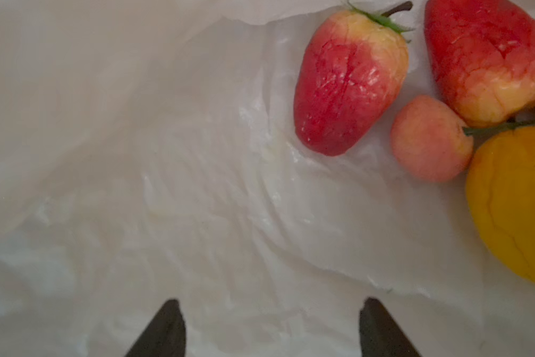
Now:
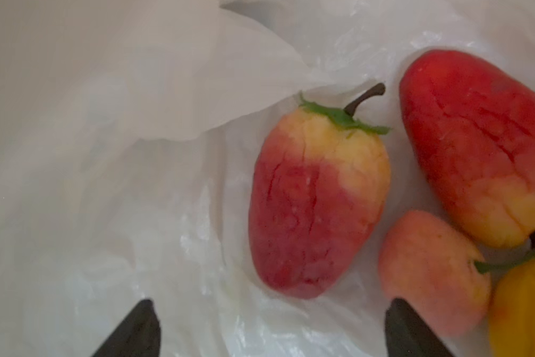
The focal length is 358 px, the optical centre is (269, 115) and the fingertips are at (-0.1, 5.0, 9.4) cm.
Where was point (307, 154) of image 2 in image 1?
[348, 38]
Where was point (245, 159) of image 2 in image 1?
[293, 55]
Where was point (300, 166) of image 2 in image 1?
[342, 45]
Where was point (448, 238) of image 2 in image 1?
[445, 111]
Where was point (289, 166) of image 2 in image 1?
[333, 45]
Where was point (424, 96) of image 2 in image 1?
[444, 11]
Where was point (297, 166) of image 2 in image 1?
[339, 45]
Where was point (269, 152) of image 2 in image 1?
[318, 38]
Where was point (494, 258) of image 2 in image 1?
[479, 134]
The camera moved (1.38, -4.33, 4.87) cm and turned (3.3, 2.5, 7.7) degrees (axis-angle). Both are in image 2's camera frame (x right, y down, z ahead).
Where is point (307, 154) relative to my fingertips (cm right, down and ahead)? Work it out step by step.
Match in image 1: (348, 38)
Lens distortion: small, but non-square pixels can throw off triangulation
Depth ≈ 13.3 cm
Right of the camera = (x - centre x) × depth / focal length = (307 - 269) × 13.3 / 358 = 1.4 cm
Down from the camera = (y - centre y) × depth / focal length = (154 - 115) × 13.3 / 358 = 1.4 cm
Offset = (right, down, depth) - fingertips = (1.4, 1.4, 13.3) - (-0.1, 5.0, 9.4) = (1.5, -3.6, 3.9) cm
Between the fingers? no
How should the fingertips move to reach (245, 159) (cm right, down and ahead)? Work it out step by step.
Match in image 1: (293, 55)
Lens distortion: small, but non-square pixels can throw off triangulation
Depth ≈ 18.0 cm
Right of the camera = (x - centre x) × depth / focal length = (245 - 269) × 18.0 / 358 = -1.2 cm
Down from the camera = (y - centre y) × depth / focal length = (159 - 115) × 18.0 / 358 = 2.2 cm
Offset = (right, down, depth) - fingertips = (-1.2, 2.2, 18.0) - (-0.1, 5.0, 9.4) = (-1.1, -2.8, 8.6) cm
Between the fingers? no
